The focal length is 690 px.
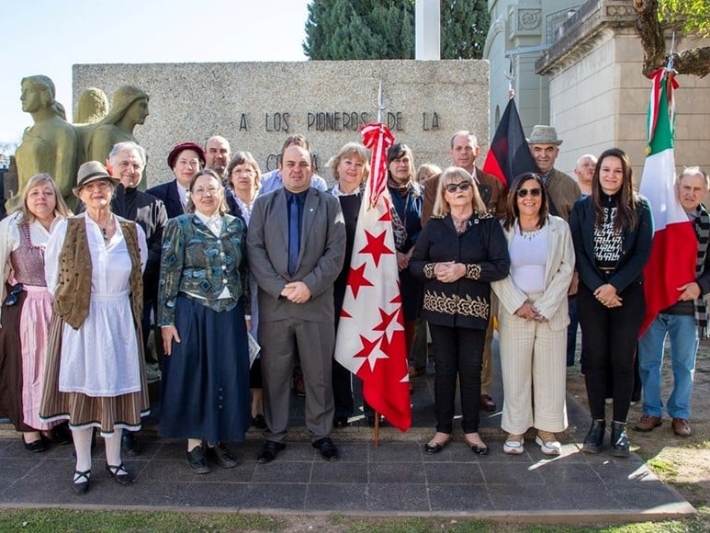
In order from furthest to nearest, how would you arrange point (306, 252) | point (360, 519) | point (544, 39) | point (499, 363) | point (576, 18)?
point (544, 39)
point (576, 18)
point (499, 363)
point (306, 252)
point (360, 519)

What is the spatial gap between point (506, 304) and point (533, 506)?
4.05 ft

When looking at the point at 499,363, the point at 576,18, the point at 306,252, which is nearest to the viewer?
the point at 306,252

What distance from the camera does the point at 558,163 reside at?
1210cm

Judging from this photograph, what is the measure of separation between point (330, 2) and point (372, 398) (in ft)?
55.9

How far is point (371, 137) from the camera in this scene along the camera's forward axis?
15.2 ft

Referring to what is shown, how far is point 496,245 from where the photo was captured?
4.35m

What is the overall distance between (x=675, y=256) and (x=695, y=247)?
6.0 inches

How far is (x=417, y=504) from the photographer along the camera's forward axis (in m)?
3.76

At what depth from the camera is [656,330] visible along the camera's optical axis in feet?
16.4

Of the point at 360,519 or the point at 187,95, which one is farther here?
the point at 187,95

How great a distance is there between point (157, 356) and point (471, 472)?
9.28ft

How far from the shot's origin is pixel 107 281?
3.92 m

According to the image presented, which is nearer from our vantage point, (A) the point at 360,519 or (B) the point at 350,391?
(A) the point at 360,519

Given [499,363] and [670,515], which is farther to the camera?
[499,363]

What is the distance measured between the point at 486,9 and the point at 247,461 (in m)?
18.1

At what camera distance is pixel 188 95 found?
749 cm

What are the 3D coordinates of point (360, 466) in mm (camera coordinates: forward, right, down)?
(4302, 34, 1240)

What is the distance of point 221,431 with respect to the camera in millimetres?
4185

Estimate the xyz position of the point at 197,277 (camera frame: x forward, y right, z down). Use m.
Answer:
(4.12, -0.94, 0.06)

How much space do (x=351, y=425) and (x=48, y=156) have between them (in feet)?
10.8

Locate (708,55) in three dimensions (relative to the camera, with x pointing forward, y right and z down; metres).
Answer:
(6.28, 3.17, -1.89)

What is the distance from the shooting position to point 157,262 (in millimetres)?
4629
